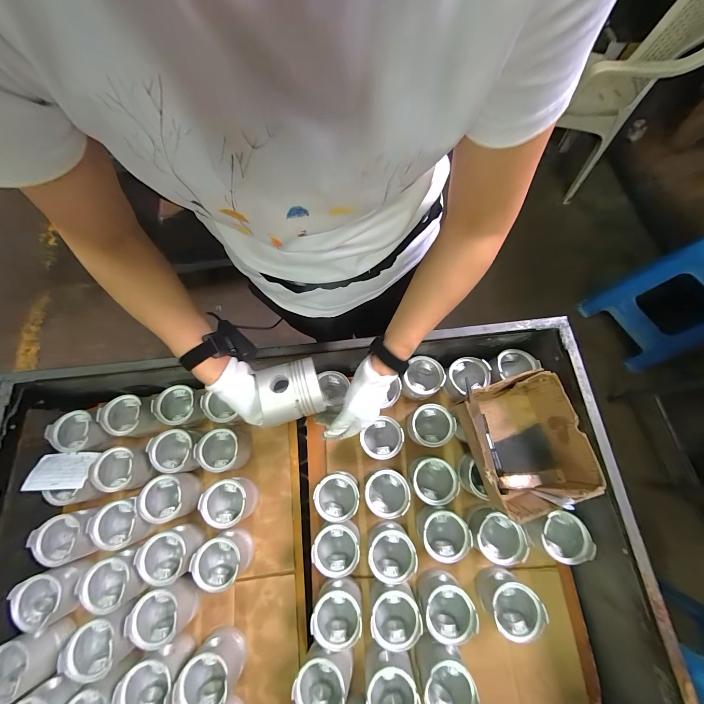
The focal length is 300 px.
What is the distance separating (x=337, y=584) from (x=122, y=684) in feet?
1.196

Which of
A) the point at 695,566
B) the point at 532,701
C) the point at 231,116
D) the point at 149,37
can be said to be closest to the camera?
the point at 149,37

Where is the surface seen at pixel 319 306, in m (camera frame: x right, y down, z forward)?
(-0.050, -0.070, 0.450)

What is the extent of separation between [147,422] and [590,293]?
1.926 m

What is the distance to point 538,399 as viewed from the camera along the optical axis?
0.564 m

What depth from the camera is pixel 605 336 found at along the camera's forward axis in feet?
3.943

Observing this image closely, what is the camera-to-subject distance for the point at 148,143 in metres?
0.195

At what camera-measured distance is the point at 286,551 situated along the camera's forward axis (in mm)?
607

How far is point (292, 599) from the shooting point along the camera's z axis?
58.4cm

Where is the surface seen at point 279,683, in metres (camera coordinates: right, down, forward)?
(-0.132, 0.600, 0.536)

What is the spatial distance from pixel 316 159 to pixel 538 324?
0.539 meters

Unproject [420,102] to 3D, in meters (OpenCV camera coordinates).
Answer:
(0.042, -0.155, 0.184)

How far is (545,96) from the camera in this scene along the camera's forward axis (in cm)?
20.1

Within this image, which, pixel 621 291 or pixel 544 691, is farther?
pixel 621 291

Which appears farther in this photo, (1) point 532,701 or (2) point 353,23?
(1) point 532,701

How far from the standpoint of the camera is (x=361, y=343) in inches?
22.58

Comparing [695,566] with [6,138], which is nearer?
[6,138]

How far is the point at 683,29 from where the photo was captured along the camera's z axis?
0.910 metres

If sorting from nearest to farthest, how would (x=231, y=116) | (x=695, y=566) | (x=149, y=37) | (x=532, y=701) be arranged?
(x=149, y=37) < (x=231, y=116) < (x=532, y=701) < (x=695, y=566)

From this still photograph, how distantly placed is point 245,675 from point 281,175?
806 millimetres

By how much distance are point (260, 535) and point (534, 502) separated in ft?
1.721

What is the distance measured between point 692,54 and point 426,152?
1389 millimetres

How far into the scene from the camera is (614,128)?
1.096 metres
